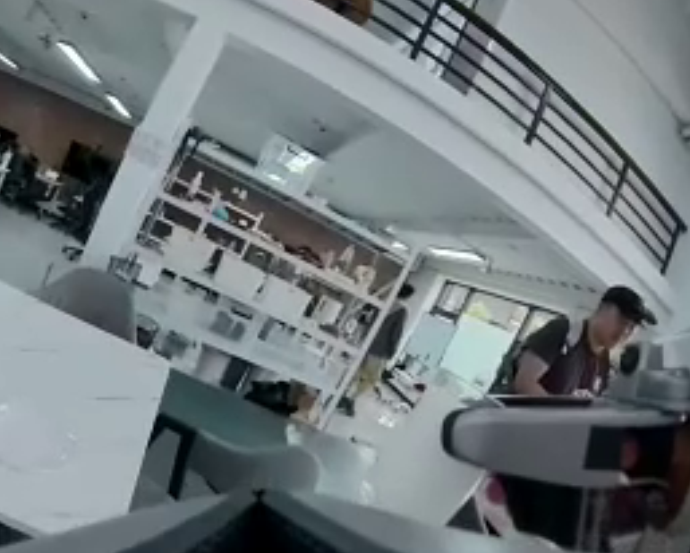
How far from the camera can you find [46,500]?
0.363 m

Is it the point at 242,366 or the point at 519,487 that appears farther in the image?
the point at 242,366

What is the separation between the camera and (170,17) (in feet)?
8.089

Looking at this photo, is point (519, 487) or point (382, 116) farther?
point (382, 116)

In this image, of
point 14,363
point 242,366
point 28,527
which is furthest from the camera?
point 242,366

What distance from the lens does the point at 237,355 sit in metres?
2.921

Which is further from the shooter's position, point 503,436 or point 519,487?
point 519,487

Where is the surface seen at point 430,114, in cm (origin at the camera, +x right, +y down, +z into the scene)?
(66.3, -120.0, 296.6)

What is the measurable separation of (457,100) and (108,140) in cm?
458.7

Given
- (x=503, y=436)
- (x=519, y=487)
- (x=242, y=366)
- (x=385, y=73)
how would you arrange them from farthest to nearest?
(x=242, y=366), (x=385, y=73), (x=519, y=487), (x=503, y=436)

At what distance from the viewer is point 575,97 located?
3781 millimetres

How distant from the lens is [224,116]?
4.894 m

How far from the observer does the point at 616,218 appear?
4079mm

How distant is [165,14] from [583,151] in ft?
12.874

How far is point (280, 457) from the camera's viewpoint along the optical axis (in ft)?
2.922

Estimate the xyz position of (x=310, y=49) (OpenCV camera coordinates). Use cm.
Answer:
(-19.0, -156.8, 260.9)

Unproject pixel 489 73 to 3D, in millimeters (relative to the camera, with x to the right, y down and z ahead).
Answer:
(1304, -1741, 3366)

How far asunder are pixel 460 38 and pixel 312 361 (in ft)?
10.147

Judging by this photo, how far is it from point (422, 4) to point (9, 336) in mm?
3631

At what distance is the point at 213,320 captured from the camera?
10.083 ft

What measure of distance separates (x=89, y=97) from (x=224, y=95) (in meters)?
2.310

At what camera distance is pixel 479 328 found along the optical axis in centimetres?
640.6

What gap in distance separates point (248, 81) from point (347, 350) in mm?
2681
